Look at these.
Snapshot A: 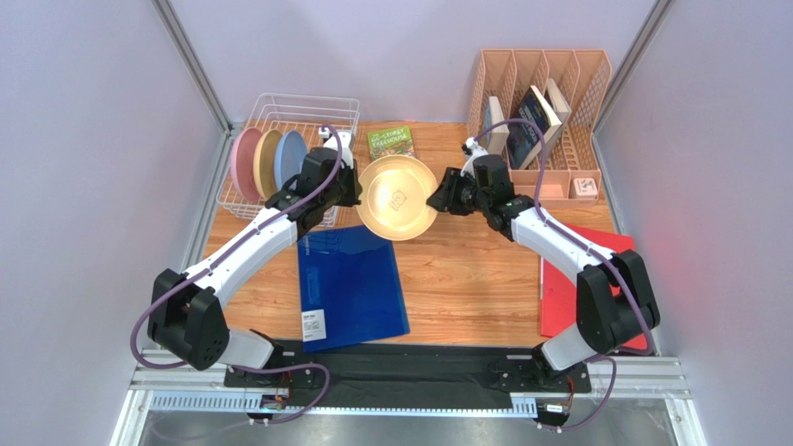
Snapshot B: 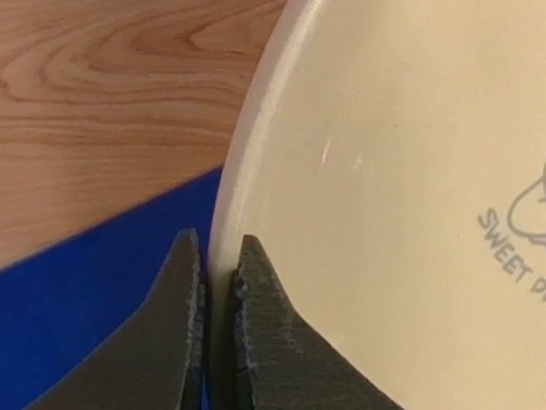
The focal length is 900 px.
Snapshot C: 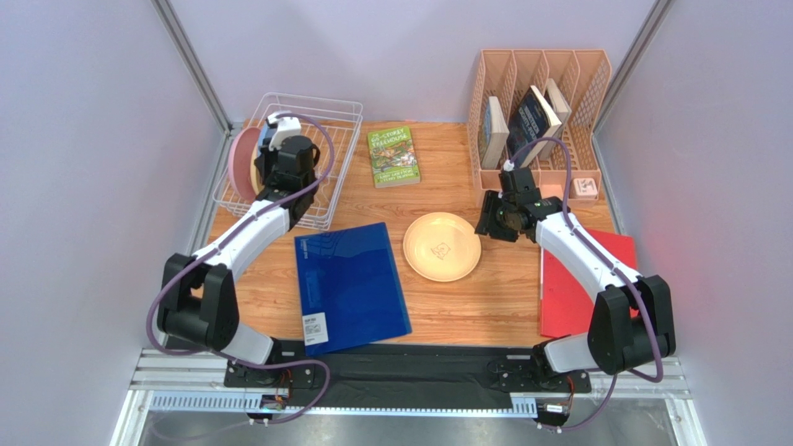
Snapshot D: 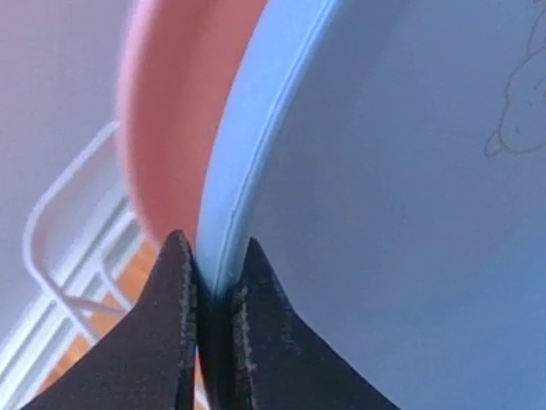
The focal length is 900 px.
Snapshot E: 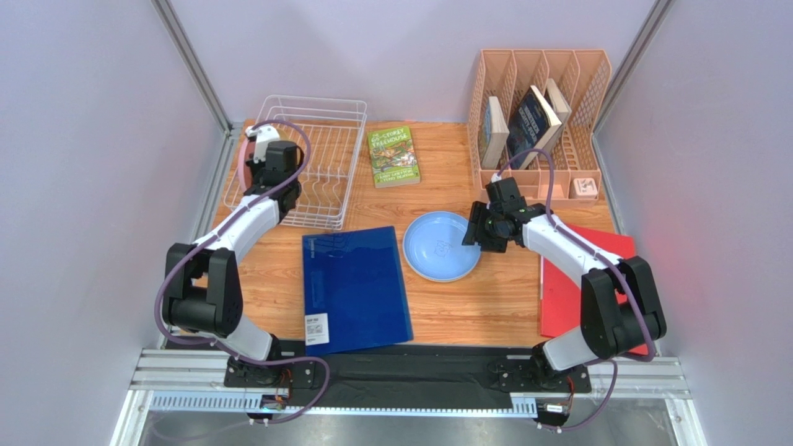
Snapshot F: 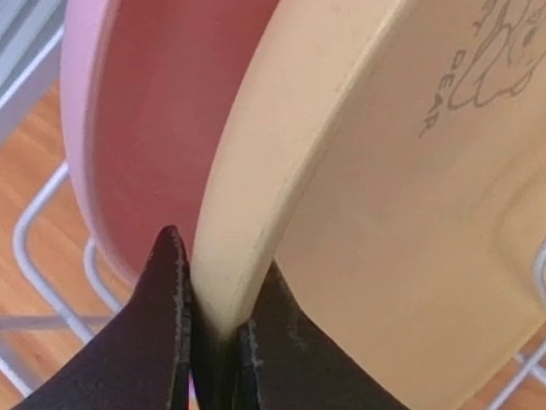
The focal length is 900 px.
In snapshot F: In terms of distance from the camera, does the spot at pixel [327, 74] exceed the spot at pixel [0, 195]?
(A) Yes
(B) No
B
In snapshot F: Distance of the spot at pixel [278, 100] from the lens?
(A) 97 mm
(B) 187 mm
A
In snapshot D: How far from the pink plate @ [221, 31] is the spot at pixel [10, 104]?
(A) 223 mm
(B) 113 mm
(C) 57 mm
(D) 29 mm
A
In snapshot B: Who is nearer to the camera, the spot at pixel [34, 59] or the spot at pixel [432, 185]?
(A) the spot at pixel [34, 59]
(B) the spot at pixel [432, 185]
B
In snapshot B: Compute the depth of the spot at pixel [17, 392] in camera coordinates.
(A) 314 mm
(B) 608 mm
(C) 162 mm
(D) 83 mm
A
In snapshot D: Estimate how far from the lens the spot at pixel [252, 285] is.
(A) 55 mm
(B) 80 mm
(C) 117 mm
C
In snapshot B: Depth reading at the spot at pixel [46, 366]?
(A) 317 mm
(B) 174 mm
A
